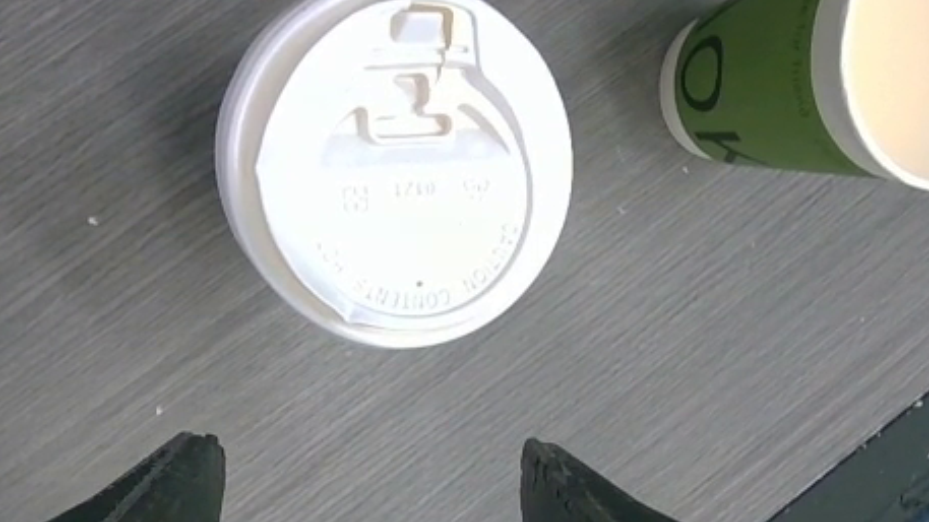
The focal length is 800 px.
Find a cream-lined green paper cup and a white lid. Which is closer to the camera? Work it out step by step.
Cream-lined green paper cup: at (879, 61), depth ≈ 22.7 cm
White lid: at (413, 169), depth ≈ 19.1 cm
Compare the depths: 19.1 < 22.7
Answer: white lid
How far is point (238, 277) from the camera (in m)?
0.30
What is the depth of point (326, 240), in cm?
18.8
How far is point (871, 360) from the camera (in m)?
0.39
